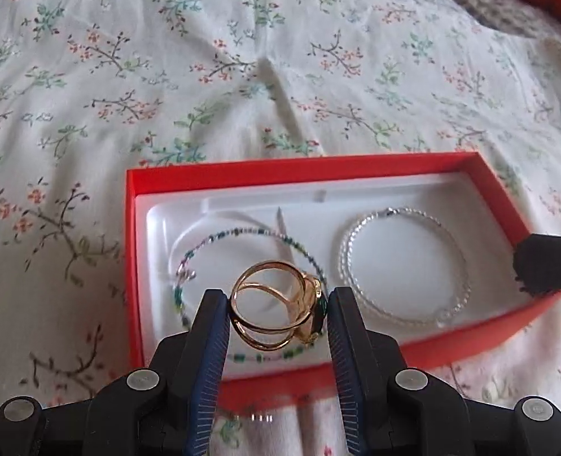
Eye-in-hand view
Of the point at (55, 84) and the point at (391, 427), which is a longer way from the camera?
the point at (55, 84)
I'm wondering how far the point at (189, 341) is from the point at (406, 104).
31.5 centimetres
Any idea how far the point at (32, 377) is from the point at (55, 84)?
23.1 centimetres
